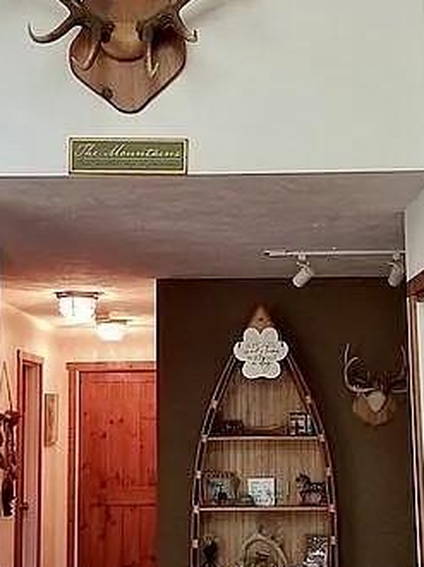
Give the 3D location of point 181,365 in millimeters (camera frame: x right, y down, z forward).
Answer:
(-172, 454, 5795)

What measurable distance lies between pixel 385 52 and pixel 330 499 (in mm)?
2875

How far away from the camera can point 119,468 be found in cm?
892

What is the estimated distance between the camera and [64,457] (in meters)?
8.74

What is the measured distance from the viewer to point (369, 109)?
3328 mm

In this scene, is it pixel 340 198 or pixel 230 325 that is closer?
pixel 340 198

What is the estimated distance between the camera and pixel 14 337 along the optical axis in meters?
7.20

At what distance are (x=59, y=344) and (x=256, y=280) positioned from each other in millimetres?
3375

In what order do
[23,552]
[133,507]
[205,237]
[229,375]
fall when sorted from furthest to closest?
[133,507], [23,552], [229,375], [205,237]

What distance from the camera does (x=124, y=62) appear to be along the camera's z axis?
10.9 ft

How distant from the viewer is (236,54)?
337 centimetres

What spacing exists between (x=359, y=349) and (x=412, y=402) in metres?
1.97

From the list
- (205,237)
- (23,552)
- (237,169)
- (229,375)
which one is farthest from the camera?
(23,552)

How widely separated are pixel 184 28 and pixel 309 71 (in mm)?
423

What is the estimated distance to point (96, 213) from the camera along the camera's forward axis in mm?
3893

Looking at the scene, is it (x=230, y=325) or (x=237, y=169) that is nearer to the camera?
(x=237, y=169)

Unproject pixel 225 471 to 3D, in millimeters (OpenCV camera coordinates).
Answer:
(75, 1026, 5678)

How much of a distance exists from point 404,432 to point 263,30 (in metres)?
2.99

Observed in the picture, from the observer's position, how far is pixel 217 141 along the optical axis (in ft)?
10.9

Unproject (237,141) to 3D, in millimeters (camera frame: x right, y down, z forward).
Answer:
(82, -452, 3324)

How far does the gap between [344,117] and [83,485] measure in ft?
20.4

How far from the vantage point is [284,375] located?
18.7ft

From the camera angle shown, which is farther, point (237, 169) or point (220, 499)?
point (220, 499)
